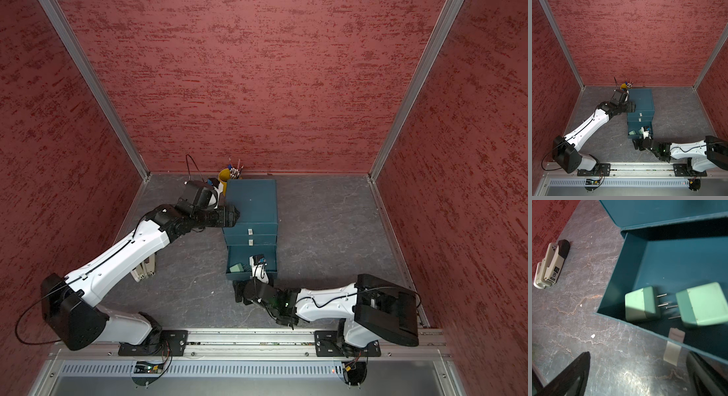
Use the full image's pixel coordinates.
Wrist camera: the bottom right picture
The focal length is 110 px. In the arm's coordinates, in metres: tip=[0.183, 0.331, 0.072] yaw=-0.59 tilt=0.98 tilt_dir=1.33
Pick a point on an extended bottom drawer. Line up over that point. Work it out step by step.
Extended bottom drawer: at (622, 274)
Where the gripper would land: (658, 356)
Gap right in the picture ≈ -0.032 m
Gap up in the picture ≈ 0.100 m
Picture right, in the arm's axes = (cos(yaw), sin(yaw)) = (cos(-0.59), sin(-0.59)) = (0.831, -0.556)
Picture up, in the arm's axes = (-sin(yaw), cos(yaw)) = (0.556, 0.831)
Move = gap right · picture right + gap up · picture up = -0.032 · (0.831, -0.556) + 0.100 · (0.556, 0.831) = (0.029, 0.101) m
Goal = tip + move = (0.183, 0.331) + (0.029, 0.101) = (0.212, 0.432) m
Distance to move = √(0.029² + 0.101²) = 0.105 m
Lined up to begin with (within 0.02 m)? 0.105 ≥ 0.02, so no
